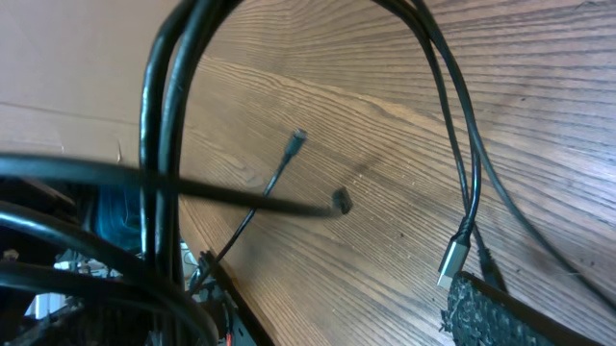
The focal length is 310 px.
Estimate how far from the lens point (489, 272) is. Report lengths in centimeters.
24.3 cm

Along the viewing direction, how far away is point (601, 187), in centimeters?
19.8 cm

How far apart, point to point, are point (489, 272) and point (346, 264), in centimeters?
15.1 cm

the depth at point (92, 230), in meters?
0.901 m

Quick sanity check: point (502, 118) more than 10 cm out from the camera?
Yep

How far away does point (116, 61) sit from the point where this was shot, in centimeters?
78.2 cm

